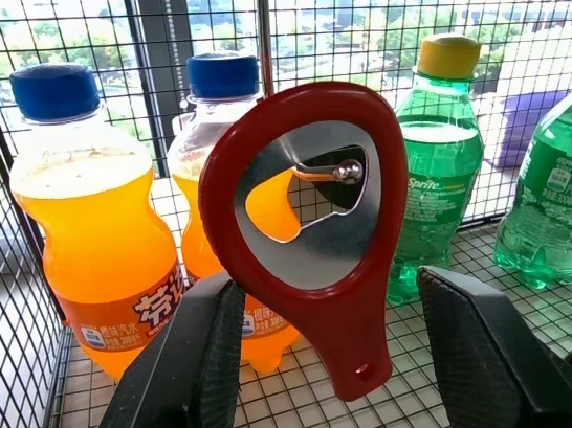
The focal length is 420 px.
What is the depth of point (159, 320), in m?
0.221
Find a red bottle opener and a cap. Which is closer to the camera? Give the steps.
Red bottle opener: at (324, 279), depth ≈ 8.7 cm
Cap: at (447, 54), depth ≈ 22.5 cm
Compare the depths: 8.7 < 22.5
Answer: red bottle opener
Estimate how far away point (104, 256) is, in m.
0.189
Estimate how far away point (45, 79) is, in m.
0.153
